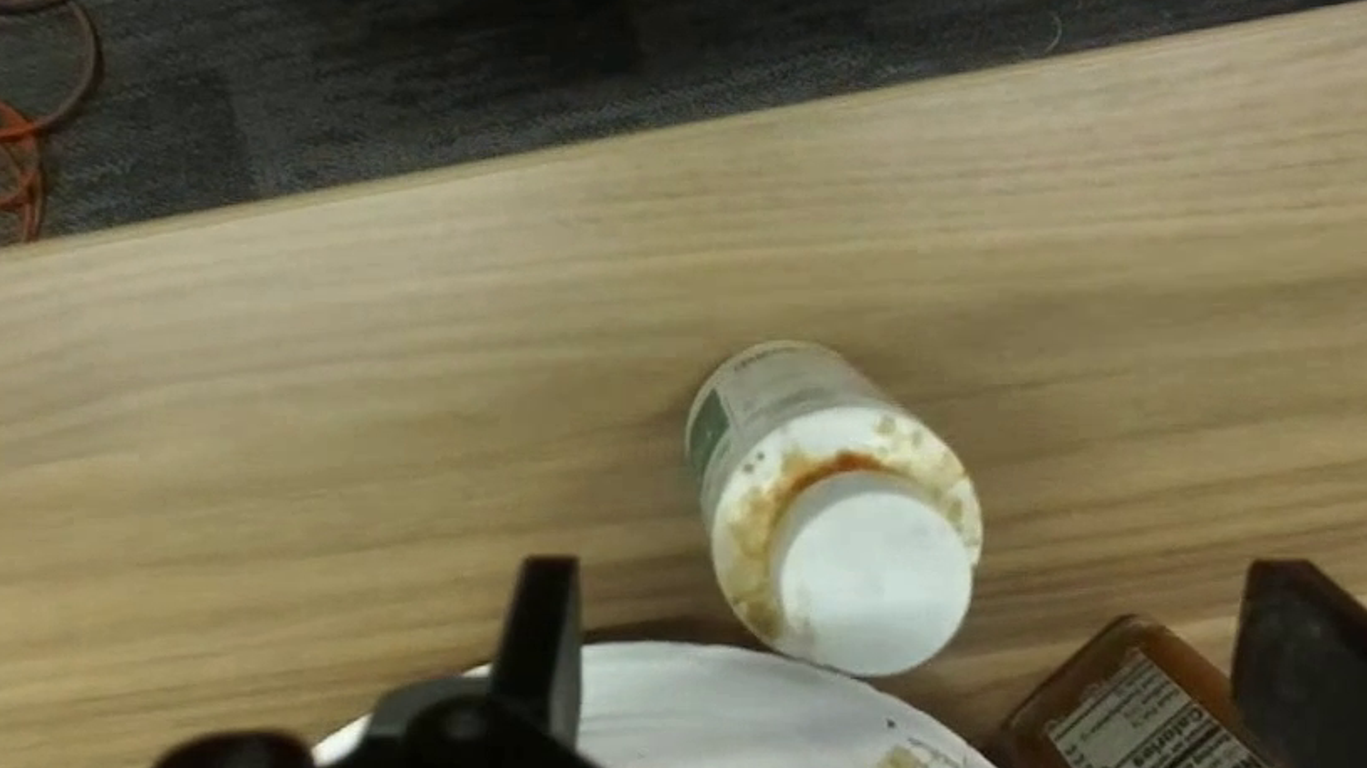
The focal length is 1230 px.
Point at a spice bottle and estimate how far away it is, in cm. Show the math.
Location: (836, 488)
Edges: (741, 618), (907, 411)
Size in the image = √((907 − 741)² + (618 − 411)²) = 265 px
Real size ≈ 4.0 cm
Distance = focal length × real size ÷ size in the image = 1230 × 4.0 ÷ 265 = 18.6 cm
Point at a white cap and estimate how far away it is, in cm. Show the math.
Location: (873, 569)
Edges: (872, 472), (872, 674)
Size in the image = 674 − 472 = 202 px
Real size ≈ 2.8 cm
Distance = focal length × real size ÷ size in the image = 1230 × 2.8 ÷ 202 = 17.0 cm
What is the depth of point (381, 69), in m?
1.269
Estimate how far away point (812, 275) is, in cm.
25.5
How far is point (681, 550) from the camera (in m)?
0.265
